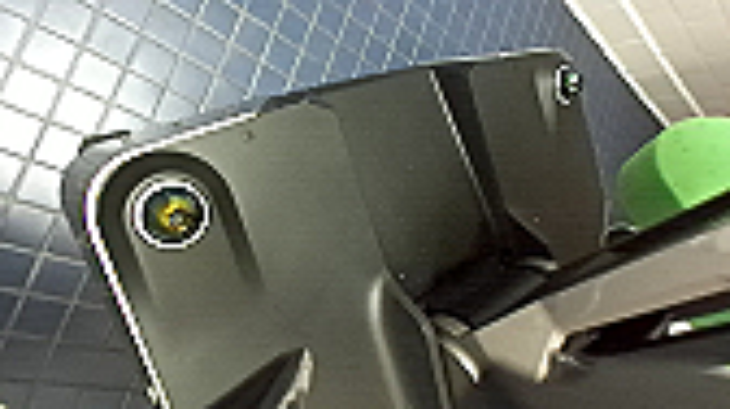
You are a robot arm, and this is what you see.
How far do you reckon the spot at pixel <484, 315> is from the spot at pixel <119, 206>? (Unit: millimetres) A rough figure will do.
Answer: 344 millimeters.
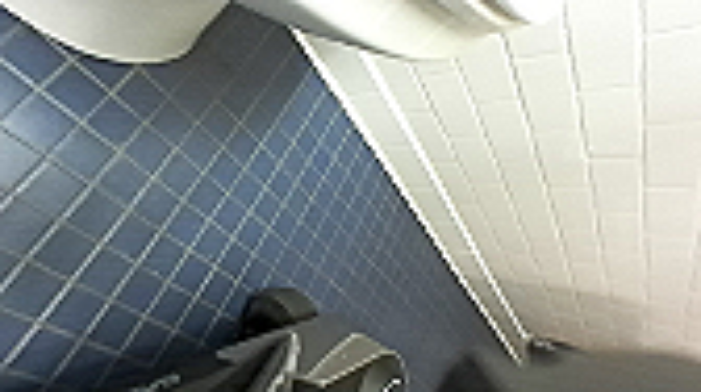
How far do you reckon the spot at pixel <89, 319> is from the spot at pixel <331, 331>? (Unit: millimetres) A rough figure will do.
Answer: 292 millimeters.
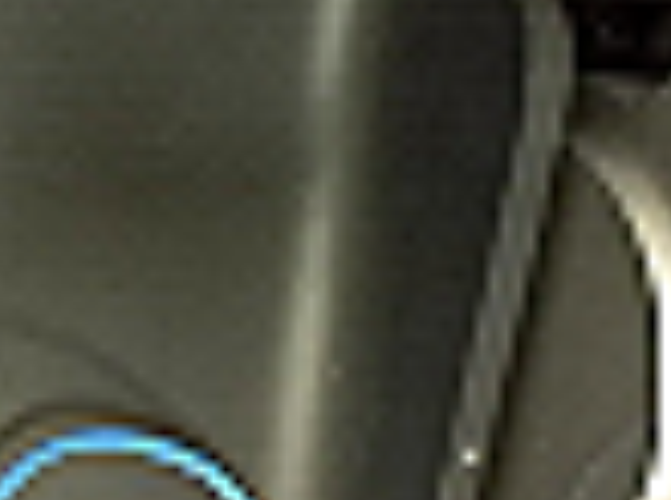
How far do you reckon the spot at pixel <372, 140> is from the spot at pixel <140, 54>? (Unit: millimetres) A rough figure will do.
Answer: 59 millimeters.
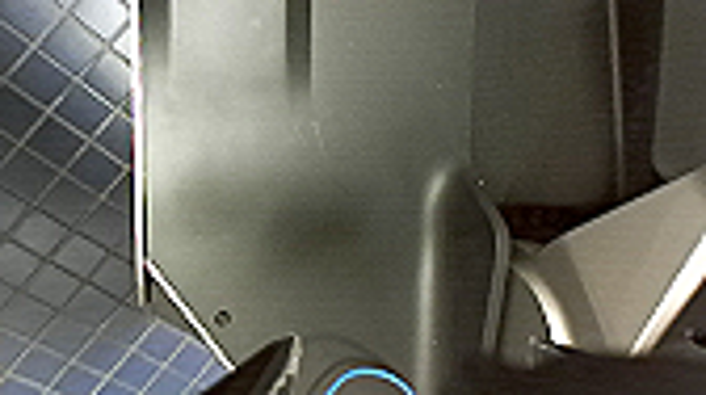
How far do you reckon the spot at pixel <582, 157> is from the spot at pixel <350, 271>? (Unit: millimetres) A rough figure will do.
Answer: 253 millimeters.
